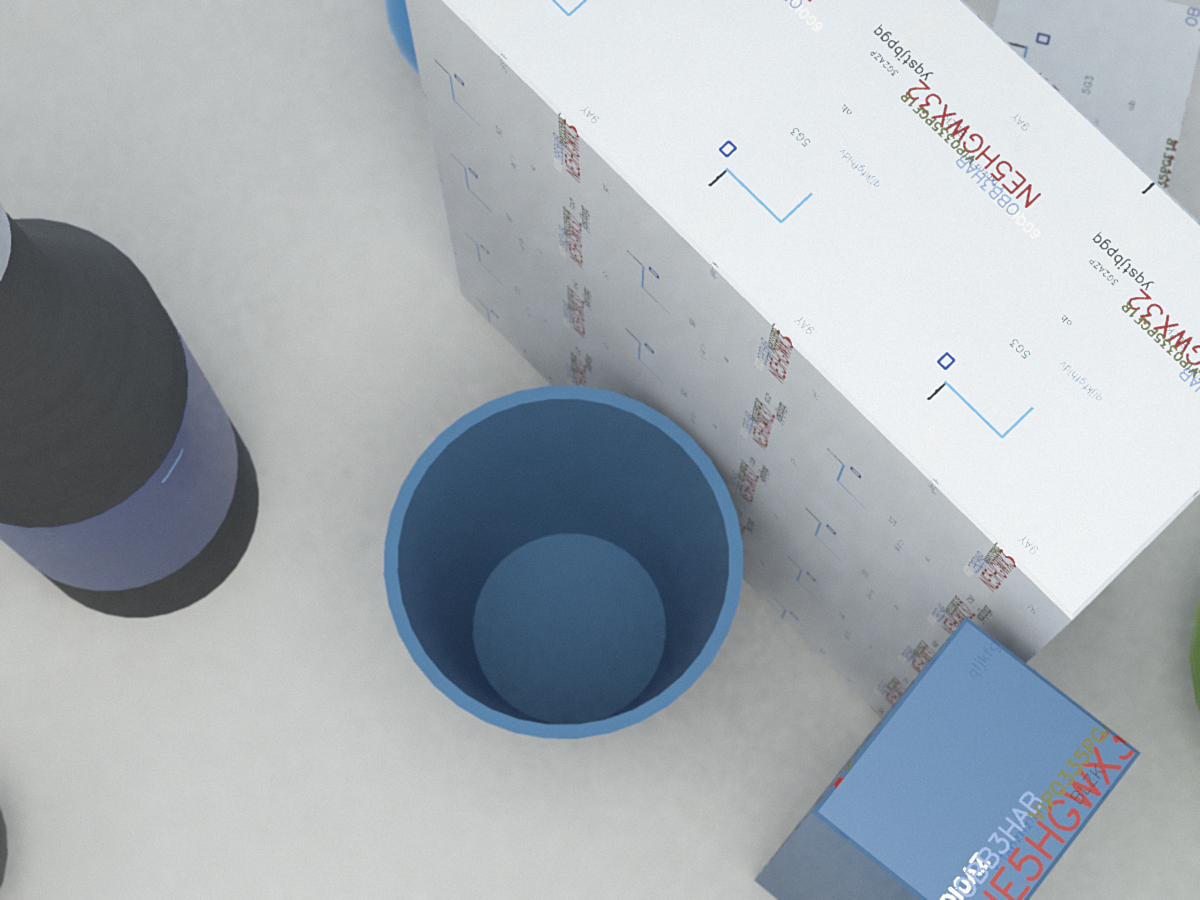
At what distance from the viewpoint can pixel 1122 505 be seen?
1.435 feet

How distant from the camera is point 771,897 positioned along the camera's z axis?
2.077ft

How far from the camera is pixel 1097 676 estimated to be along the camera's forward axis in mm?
645

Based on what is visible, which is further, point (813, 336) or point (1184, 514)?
point (1184, 514)

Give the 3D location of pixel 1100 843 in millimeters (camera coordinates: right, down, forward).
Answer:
(123, 97, 636)

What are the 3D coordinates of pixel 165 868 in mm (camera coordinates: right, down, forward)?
(-107, 103, 635)

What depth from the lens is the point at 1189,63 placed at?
2.235 feet

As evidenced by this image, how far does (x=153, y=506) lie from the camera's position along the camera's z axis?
55.6 centimetres

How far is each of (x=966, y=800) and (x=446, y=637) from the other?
17.8 cm

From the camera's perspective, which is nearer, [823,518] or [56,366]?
[56,366]

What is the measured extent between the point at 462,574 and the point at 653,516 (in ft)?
0.162

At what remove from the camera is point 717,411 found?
0.530 meters

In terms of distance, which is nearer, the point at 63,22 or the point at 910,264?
the point at 910,264

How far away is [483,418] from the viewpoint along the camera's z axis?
0.562 m

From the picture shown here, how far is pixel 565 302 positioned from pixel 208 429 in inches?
3.31

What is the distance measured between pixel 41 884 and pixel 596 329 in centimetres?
20.3

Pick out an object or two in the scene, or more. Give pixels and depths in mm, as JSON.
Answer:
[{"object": "cup", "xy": [563, 562], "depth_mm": 648}]

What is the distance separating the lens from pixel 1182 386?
442 mm
